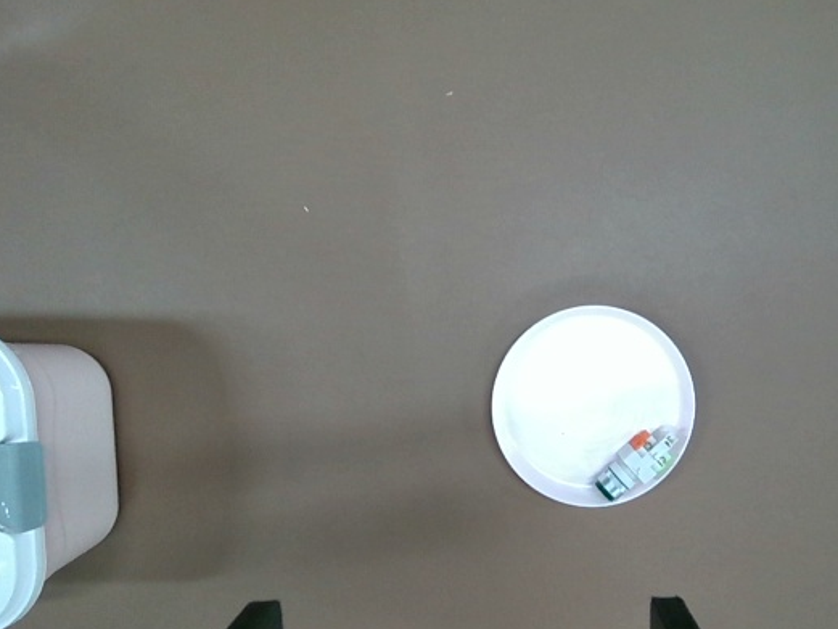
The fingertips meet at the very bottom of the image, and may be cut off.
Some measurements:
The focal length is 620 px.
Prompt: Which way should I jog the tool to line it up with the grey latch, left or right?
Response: left

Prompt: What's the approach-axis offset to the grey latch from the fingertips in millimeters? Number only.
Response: 274

